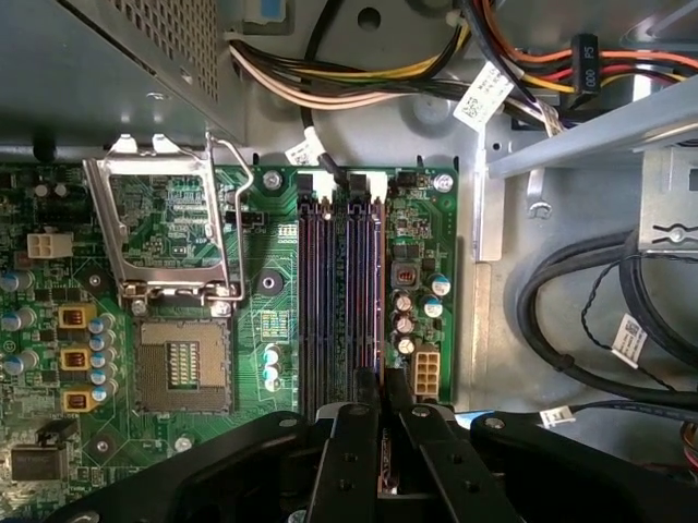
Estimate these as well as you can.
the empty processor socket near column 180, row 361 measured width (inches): 1.6
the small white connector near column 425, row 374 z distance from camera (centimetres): 17.9
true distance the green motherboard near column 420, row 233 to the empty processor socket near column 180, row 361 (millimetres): 118
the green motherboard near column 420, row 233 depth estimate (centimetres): 18.5
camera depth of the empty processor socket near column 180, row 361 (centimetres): 18.8
